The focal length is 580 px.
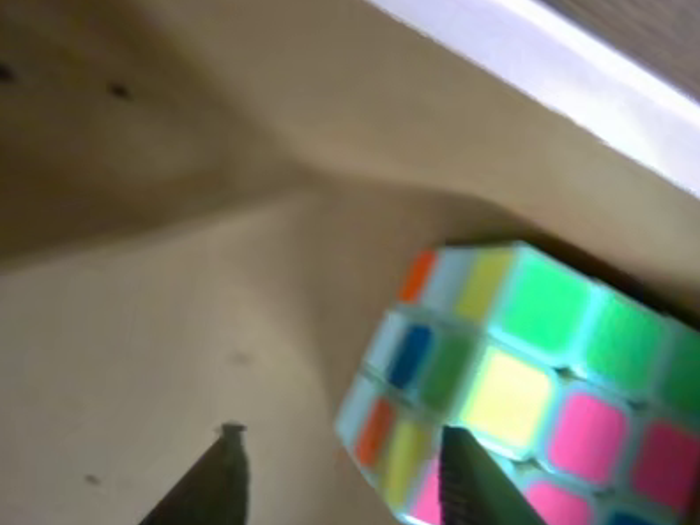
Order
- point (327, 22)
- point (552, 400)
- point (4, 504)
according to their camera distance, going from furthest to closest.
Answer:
point (4, 504) > point (552, 400) > point (327, 22)

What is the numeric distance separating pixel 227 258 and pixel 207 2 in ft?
0.250

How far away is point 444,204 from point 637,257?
42 mm

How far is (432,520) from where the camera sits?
10.7 cm

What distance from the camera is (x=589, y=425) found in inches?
4.43

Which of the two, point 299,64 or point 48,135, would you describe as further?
point 48,135

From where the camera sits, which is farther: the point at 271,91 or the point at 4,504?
the point at 4,504

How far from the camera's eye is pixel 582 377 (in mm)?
113

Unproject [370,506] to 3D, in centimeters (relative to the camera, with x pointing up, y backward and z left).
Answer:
(-6.8, -16.0, -0.5)

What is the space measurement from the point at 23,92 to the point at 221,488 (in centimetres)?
11.7

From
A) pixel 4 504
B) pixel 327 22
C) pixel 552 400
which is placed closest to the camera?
pixel 327 22

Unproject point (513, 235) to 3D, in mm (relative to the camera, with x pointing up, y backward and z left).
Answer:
(6, -129, -36)

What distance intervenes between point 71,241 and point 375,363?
84 millimetres

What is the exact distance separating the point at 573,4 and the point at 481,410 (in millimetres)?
142

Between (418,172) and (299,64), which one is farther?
(418,172)

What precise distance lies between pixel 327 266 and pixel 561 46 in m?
0.100

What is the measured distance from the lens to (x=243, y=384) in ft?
0.501

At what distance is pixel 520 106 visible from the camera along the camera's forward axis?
0.252 feet

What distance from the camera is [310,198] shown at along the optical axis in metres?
0.157

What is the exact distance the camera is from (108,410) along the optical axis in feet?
0.472

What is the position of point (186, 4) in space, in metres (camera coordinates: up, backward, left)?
(0.042, -0.092, 0.027)

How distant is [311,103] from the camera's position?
11.0 cm

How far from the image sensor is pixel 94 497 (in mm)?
143
